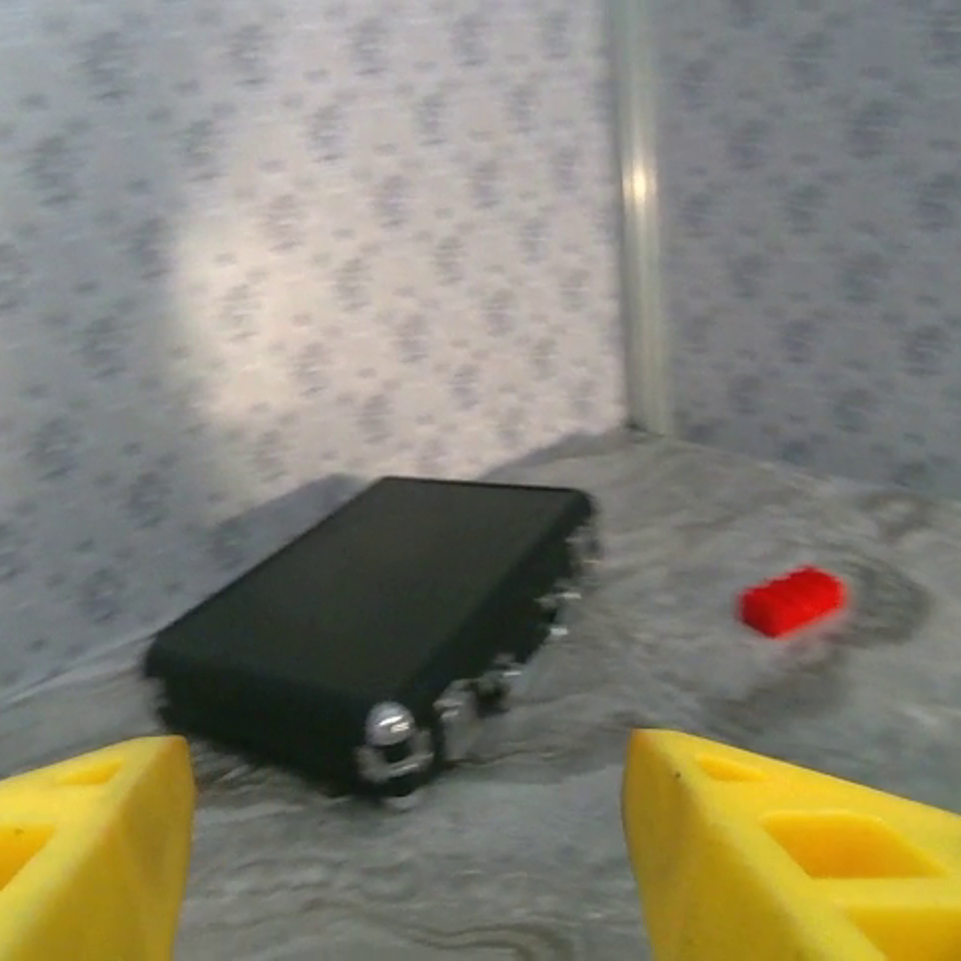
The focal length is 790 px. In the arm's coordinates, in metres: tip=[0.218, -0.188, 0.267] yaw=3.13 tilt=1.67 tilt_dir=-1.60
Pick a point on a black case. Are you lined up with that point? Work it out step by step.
Black case: at (373, 621)
Where the gripper would land if lowered straight down: below the picture
Offset right in the picture ≈ -0.039 m
Offset up in the picture ≈ 0.345 m
Picture right, in the arm's axes = (cos(yaw), sin(yaw)) = (cos(3.13), sin(3.13)) = (-1.000, 0.012)
Picture up, in the arm's axes = (-sin(yaw), cos(yaw)) = (-0.012, -1.000)
Move = offset right × picture right + offset up × picture up = -0.039 × (-1.000, 0.012) + 0.345 × (-0.012, -1.000) = (0.035, -0.345) m
Target = tip + move = (0.218, -0.188) + (0.035, -0.345) = (0.253, -0.533) m
Length of the move = √(0.035² + (-0.345)²) = 0.347 m
Lined up (within 0.02 m)? 0.347 ≥ 0.02, so no
